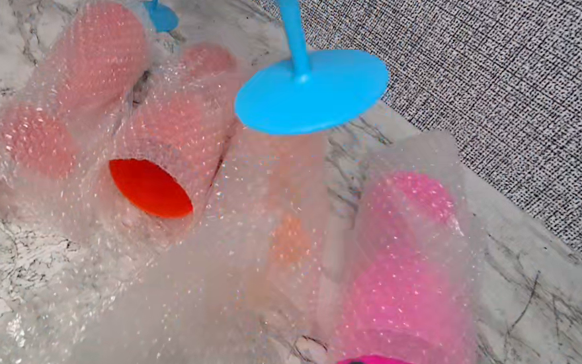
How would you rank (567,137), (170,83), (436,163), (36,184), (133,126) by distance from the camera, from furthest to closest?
(567,137) > (436,163) > (170,83) > (133,126) > (36,184)

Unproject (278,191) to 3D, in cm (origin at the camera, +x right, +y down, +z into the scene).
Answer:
(-1.4, 0.6, 36.9)

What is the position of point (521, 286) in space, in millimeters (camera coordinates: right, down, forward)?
(218, 94, 542)

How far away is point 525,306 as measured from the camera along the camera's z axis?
0.524 meters

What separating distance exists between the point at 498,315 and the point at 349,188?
0.558 ft

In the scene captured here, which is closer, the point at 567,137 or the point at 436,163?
the point at 436,163

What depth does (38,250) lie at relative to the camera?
12.75 inches

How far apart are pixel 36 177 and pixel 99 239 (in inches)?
3.11

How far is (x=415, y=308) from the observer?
35.1 centimetres

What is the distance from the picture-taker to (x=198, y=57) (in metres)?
0.447

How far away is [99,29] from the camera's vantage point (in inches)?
15.55

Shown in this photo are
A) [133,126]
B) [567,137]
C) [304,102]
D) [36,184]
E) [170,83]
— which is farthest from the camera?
[567,137]

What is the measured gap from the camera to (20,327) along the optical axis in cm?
28.5

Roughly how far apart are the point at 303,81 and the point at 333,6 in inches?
20.18

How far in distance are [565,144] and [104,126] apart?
0.504 meters

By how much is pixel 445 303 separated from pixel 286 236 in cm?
11.7

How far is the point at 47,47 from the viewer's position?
480 mm

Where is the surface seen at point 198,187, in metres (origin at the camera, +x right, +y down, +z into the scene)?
(-0.073, 0.004, 0.339)

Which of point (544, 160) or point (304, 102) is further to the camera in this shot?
point (544, 160)

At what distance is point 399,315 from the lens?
0.344 meters

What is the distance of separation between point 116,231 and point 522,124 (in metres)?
0.483

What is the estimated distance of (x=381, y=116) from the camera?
66.8 centimetres

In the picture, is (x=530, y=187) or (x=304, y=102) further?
(x=530, y=187)
